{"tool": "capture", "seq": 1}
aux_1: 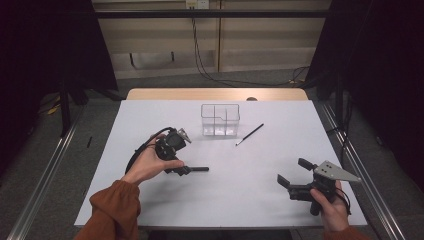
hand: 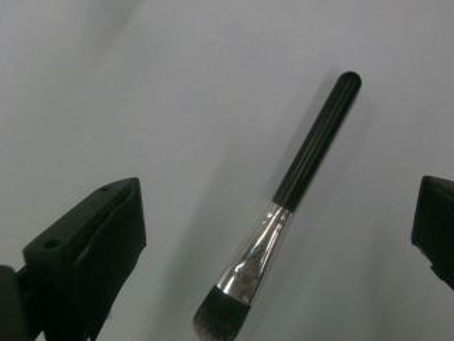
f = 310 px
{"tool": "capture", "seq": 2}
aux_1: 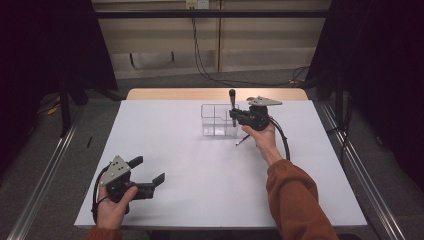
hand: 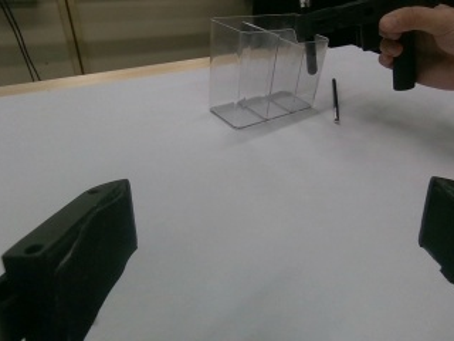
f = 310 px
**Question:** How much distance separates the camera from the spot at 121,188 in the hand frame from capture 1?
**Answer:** 0.087 metres

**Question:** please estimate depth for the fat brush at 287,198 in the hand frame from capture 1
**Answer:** 0.138 metres

